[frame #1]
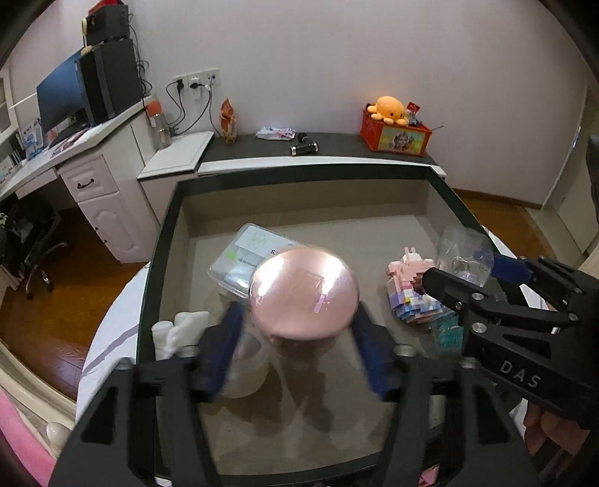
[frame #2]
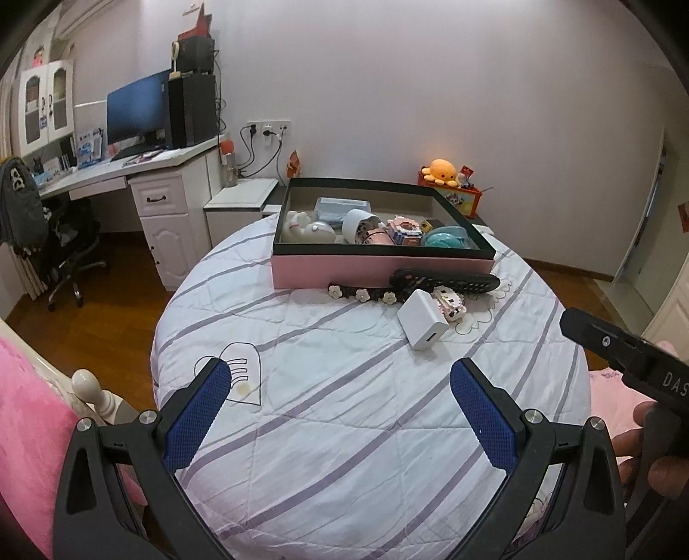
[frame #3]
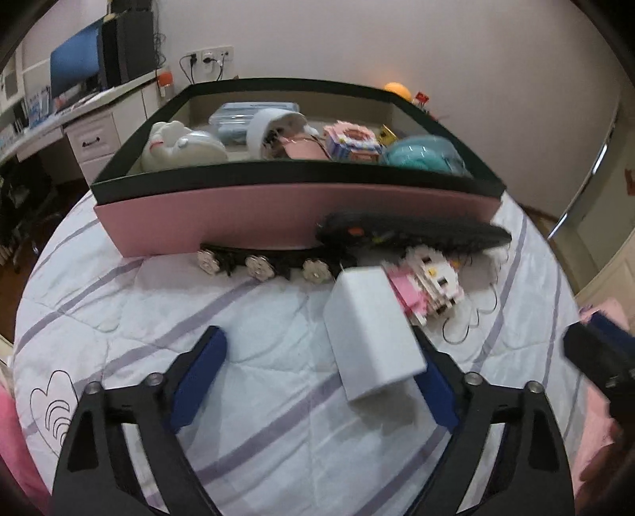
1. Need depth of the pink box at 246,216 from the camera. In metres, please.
0.124 m.
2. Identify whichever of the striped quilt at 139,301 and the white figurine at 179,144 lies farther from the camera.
The white figurine.
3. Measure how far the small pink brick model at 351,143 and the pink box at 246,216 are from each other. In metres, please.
0.125 m.
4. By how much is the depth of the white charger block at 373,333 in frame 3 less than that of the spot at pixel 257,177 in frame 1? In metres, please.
0.123 m.
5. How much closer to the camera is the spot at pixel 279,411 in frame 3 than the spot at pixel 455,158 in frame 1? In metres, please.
1.157 m.
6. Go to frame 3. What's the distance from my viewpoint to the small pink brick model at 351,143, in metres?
0.193 m.
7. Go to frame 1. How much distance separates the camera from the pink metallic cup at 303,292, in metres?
0.095 m.
